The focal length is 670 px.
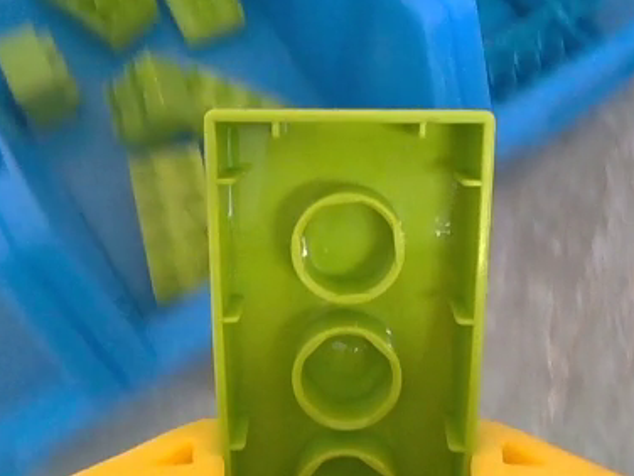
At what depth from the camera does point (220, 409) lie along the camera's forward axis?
82 mm

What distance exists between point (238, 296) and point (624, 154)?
299 mm

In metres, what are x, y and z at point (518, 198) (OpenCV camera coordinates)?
(0.098, -0.019, 0.318)

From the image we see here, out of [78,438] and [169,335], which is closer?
[169,335]

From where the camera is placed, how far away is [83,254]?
8.64 inches

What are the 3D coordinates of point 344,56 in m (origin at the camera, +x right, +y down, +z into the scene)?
(0.012, -0.078, 0.281)

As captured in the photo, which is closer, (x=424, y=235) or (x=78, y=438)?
(x=424, y=235)

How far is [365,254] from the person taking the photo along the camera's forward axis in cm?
8.4

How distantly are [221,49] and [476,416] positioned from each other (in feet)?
0.943

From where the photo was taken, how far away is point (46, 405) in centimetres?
22.3

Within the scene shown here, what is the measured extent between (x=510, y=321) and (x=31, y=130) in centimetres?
23.6

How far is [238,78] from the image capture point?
330 mm

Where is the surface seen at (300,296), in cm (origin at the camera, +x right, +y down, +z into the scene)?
(-0.2, 0.7, 8.5)

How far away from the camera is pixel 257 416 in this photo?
0.289 ft

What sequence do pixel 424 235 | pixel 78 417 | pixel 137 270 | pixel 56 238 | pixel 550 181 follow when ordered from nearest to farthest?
pixel 424 235 < pixel 56 238 < pixel 78 417 < pixel 137 270 < pixel 550 181

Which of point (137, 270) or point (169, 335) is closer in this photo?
point (169, 335)

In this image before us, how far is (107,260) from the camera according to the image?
0.292 metres

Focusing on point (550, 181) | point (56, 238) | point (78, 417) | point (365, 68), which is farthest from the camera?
point (550, 181)

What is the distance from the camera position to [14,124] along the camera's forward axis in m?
0.263

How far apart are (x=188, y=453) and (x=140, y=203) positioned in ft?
0.688

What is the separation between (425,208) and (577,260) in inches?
9.88

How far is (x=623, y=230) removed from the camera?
1.032ft

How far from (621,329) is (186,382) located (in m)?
0.195
